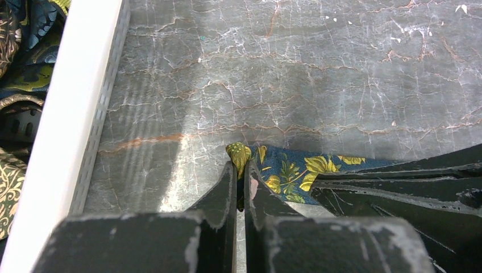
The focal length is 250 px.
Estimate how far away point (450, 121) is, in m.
0.22
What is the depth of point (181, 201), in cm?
19.3
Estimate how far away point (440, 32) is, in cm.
22.0
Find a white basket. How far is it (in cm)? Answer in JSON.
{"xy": [62, 157], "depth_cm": 8.8}
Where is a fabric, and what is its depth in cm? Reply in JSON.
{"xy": [290, 168], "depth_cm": 19.2}
